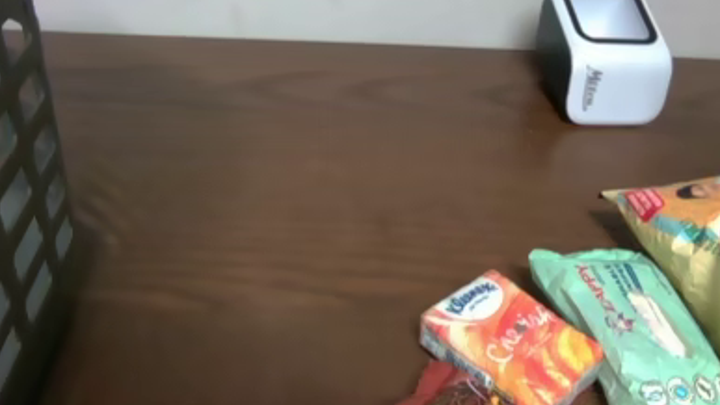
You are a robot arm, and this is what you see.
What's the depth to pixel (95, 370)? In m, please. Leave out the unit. 0.292
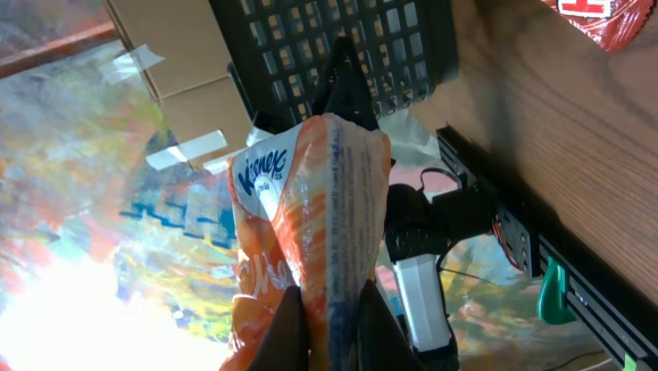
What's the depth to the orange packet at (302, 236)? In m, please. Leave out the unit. 0.083
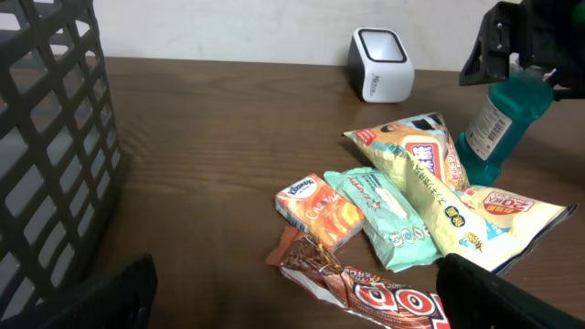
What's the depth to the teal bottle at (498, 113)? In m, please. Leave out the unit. 0.307
